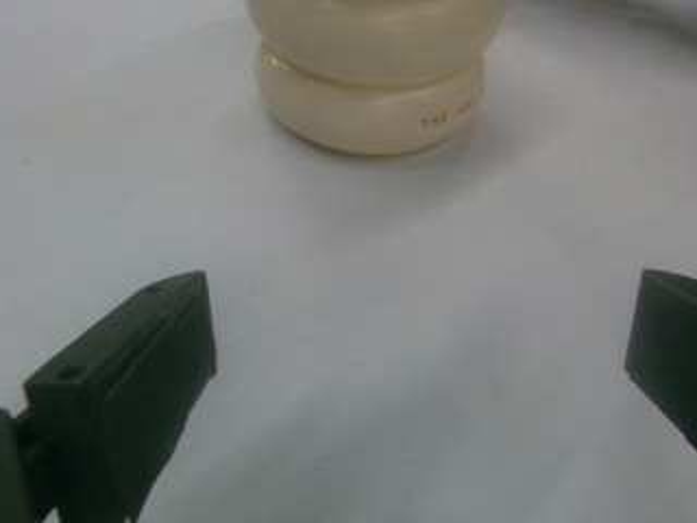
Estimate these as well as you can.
which farther the surface at (86, 290) vs the surface at (582, 144): the surface at (582, 144)
which farther the surface at (691, 434) vs the cup at (375, 66): the cup at (375, 66)
which farther the surface at (508, 86) vs the surface at (369, 275): the surface at (508, 86)
3D distance between the surface at (70, 297) and the cup at (375, 66): 0.127 meters
